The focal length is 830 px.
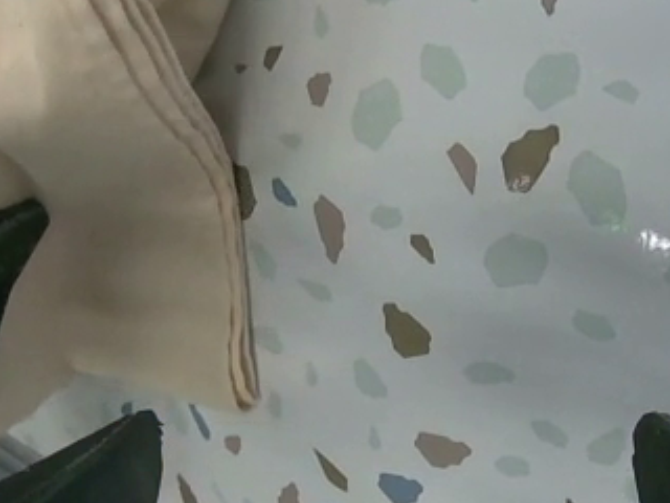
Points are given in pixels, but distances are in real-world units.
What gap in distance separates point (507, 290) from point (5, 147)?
0.154m

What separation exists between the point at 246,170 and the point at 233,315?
0.052 m

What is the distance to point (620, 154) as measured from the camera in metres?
0.191

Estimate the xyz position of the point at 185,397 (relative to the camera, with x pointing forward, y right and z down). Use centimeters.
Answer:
(32.9, -5.9, 5.8)

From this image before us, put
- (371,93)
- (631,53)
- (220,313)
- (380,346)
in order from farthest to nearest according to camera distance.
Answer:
(220,313) > (380,346) > (371,93) > (631,53)

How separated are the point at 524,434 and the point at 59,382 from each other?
0.208m

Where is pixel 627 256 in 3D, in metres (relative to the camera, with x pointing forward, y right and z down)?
(0.195, 0.071, 0.001)

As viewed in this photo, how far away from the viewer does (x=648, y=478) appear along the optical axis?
13.6 cm

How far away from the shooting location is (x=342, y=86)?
244mm

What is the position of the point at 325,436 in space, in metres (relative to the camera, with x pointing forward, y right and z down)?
(0.285, -0.003, 0.065)

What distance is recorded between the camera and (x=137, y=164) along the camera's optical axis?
262 mm

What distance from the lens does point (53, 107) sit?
0.775 ft

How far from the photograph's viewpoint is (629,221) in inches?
7.60

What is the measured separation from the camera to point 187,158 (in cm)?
26.0

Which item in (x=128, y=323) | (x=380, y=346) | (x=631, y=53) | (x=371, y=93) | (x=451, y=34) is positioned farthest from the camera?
(x=128, y=323)

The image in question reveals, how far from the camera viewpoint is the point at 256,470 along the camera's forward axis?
31.7 centimetres

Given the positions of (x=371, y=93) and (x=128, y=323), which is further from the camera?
(x=128, y=323)

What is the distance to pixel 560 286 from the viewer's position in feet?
0.687

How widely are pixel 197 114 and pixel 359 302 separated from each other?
0.074 m

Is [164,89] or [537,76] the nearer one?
[537,76]

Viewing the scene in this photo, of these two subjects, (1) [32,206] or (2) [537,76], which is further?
(1) [32,206]

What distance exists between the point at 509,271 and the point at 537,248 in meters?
0.011
